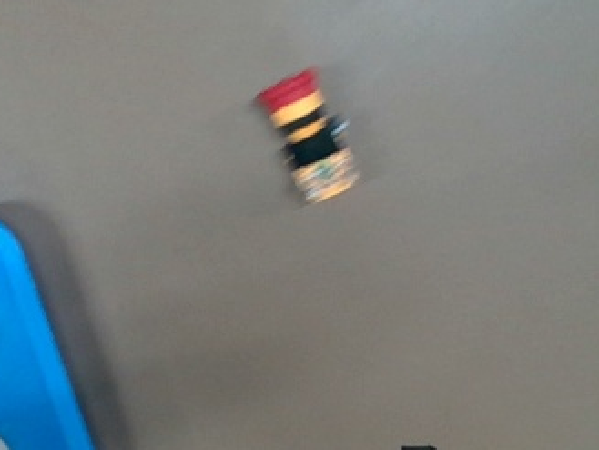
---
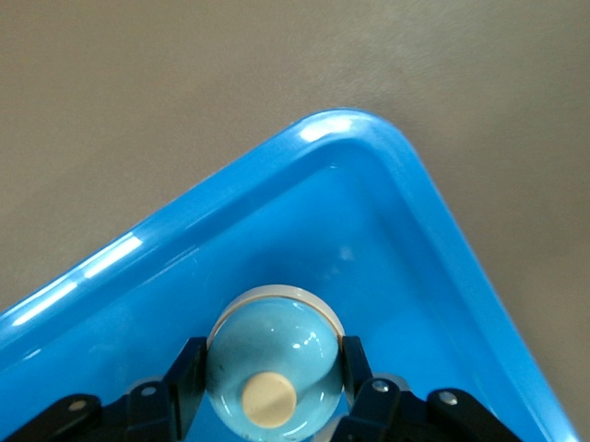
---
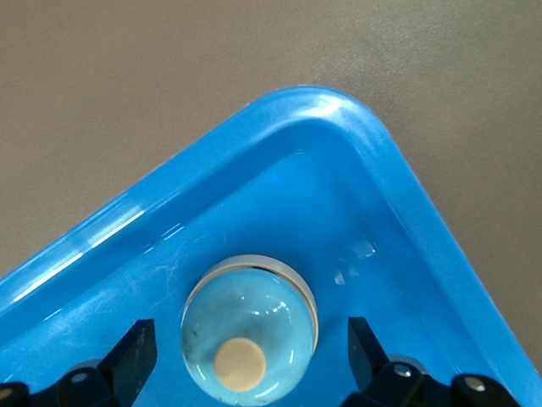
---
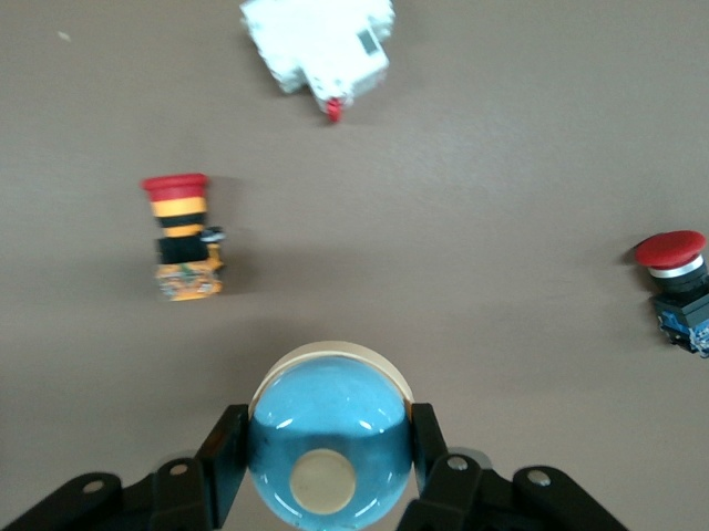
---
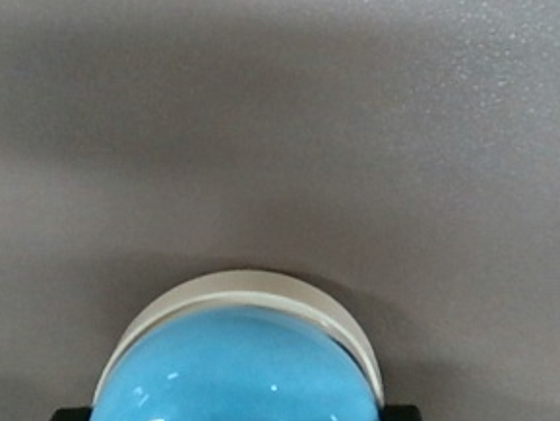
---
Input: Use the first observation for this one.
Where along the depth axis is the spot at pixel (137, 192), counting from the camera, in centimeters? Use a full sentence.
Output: From where the picture was taken, the spot at pixel (137, 192) is about 47 centimetres away.
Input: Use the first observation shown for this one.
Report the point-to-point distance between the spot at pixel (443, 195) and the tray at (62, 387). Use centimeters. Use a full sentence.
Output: Between the spot at pixel (443, 195) and the tray at (62, 387), the distance is 28 centimetres.
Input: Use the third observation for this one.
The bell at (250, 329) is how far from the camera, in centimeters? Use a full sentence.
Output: Measured from the camera, the bell at (250, 329) is 13 centimetres away.
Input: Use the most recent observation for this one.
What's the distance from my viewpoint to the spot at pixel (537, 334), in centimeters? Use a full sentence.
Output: The camera sees the spot at pixel (537, 334) at a depth of 16 centimetres.
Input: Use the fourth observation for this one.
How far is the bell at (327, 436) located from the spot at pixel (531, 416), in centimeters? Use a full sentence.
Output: The real-world distance between the bell at (327, 436) and the spot at pixel (531, 416) is approximately 23 centimetres.
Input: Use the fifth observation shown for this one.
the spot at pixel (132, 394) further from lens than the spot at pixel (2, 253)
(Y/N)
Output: N
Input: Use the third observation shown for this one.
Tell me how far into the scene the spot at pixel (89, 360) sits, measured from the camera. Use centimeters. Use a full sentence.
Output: The distance between the lens and the spot at pixel (89, 360) is 17 centimetres.
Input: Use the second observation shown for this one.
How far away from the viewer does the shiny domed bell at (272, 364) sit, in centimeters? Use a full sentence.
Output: As far as I can tell, the shiny domed bell at (272, 364) is 13 centimetres from the camera.
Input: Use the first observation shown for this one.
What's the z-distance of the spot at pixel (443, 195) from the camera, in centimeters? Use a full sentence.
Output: From the lens, the spot at pixel (443, 195) is about 46 centimetres away.
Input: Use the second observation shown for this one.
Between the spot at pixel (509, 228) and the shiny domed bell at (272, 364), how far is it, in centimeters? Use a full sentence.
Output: The 3D distance between the shiny domed bell at (272, 364) and the spot at pixel (509, 228) comes to 15 centimetres.
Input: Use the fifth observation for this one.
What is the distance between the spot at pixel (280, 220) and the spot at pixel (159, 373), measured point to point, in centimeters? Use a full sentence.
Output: The spot at pixel (159, 373) lies at a distance from the spot at pixel (280, 220) of about 4 centimetres.
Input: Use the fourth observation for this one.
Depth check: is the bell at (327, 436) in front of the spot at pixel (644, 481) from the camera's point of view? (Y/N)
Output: Y
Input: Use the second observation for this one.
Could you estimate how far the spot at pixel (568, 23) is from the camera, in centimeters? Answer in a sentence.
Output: The camera's distance to the spot at pixel (568, 23) comes out to 18 centimetres.
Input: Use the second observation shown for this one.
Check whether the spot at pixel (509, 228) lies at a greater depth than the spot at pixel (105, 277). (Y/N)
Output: Y
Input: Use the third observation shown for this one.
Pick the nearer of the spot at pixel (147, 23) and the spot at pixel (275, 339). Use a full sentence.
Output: Measured from the camera, the closer of the spot at pixel (147, 23) and the spot at pixel (275, 339) is the spot at pixel (275, 339).
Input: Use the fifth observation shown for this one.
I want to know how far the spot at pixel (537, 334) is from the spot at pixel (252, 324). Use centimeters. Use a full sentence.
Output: The spot at pixel (537, 334) and the spot at pixel (252, 324) are 7 centimetres apart.
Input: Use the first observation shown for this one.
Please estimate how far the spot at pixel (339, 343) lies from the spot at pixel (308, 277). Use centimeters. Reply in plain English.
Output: Straight-line distance, the spot at pixel (339, 343) to the spot at pixel (308, 277): 5 centimetres.
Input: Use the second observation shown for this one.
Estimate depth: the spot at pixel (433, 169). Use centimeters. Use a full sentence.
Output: The estimated depth of the spot at pixel (433, 169) from the camera is 19 centimetres.
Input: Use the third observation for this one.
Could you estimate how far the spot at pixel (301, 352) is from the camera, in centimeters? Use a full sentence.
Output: The spot at pixel (301, 352) is at a depth of 13 centimetres.
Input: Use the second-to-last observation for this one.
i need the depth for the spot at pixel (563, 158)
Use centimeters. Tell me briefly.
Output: The depth of the spot at pixel (563, 158) is 28 centimetres.
